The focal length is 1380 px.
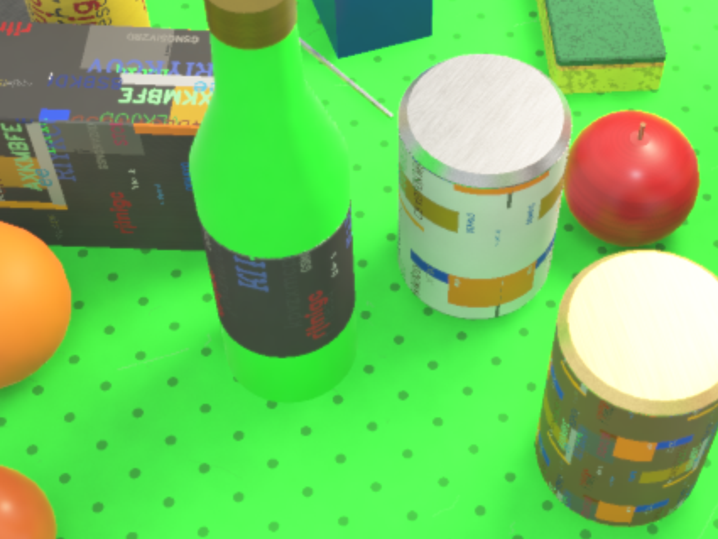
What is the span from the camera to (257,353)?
594mm

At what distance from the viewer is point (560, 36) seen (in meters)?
0.710

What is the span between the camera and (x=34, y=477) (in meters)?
0.609

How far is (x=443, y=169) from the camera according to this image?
22.08 inches

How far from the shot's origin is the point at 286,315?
564mm

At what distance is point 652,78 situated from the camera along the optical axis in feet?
2.346

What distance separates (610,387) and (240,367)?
18.4 cm

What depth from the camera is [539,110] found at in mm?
575

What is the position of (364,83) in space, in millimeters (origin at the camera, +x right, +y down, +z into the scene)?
(3, -98, 731)

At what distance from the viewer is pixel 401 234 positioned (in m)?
0.631

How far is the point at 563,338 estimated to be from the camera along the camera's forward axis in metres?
0.516

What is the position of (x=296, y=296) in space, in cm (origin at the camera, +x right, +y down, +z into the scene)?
(-2.5, 1.1, 55.4)

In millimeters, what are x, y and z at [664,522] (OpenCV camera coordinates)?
(132, 110, 587)
